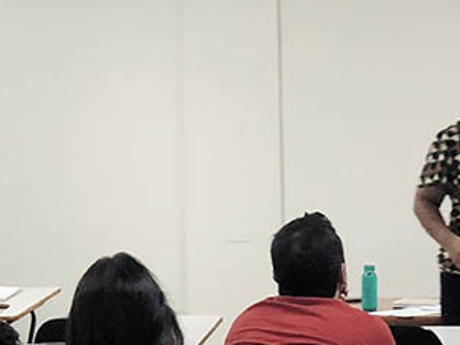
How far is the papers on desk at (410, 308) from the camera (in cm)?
563.7
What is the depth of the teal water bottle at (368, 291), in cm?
590.6
